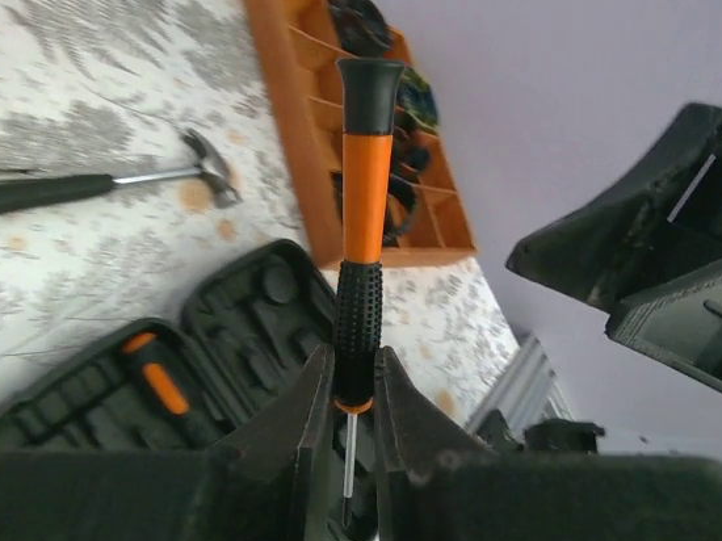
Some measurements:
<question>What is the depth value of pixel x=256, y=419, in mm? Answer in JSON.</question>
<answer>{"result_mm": 90}</answer>
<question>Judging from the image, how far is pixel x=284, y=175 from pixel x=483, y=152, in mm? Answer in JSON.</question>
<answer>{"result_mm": 360}</answer>
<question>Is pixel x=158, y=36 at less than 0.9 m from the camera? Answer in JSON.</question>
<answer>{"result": true}</answer>
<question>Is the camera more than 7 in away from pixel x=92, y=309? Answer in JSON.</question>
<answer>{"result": true}</answer>
